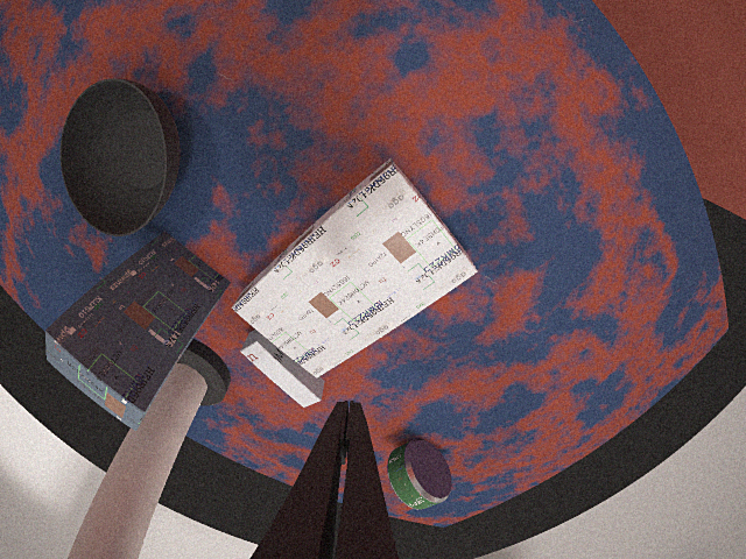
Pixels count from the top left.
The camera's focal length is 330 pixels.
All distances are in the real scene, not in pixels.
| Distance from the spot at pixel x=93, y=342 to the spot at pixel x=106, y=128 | 17 centimetres |
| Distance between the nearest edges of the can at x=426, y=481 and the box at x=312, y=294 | 14 centimetres |
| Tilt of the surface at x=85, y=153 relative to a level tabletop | 61 deg |
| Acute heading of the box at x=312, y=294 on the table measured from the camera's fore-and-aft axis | 48 deg |
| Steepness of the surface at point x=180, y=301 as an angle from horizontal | 90 deg |
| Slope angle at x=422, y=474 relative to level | 90 deg |
